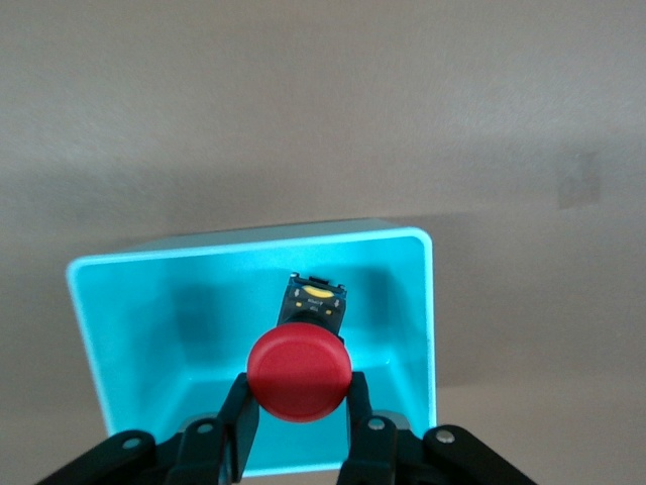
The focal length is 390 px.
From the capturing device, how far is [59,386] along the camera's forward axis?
0.782 ft

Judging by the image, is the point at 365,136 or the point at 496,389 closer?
the point at 365,136

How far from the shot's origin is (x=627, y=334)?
0.787 feet

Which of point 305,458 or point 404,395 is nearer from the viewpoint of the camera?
point 305,458

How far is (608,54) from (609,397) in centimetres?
20.6

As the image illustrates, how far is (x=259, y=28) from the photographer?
7.65 inches

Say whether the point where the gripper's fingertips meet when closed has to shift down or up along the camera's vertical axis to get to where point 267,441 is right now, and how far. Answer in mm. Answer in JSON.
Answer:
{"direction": "down", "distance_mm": 33}

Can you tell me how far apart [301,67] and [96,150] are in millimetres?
117

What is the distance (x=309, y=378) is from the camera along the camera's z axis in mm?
143

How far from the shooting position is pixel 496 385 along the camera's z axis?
0.246 m

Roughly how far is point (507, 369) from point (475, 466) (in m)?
0.168

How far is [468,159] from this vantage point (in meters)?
0.212

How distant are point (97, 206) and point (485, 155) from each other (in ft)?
0.701

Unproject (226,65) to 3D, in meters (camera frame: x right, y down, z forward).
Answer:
(-0.051, -0.092, 0.198)

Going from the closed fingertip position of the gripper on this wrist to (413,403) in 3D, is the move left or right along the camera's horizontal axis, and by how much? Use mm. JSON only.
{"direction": "right", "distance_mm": 54}

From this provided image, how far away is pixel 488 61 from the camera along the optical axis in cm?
20.1

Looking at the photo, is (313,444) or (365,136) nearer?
(313,444)

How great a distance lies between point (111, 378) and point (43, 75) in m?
0.155

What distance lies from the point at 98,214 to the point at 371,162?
153mm

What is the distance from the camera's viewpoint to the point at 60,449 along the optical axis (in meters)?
0.249

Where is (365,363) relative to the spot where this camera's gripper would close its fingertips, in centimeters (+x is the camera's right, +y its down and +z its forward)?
(3.4, 0.8, 7.3)

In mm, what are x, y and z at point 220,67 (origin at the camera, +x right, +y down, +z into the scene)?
(-54, -91, 198)

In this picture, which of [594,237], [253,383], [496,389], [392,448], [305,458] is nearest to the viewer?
[392,448]

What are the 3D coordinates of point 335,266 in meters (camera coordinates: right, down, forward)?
(0.005, 0.011, 0.223)

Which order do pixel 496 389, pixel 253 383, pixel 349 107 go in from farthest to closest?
pixel 496 389, pixel 349 107, pixel 253 383

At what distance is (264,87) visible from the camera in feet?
0.659

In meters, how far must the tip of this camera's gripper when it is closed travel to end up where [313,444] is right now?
0.040
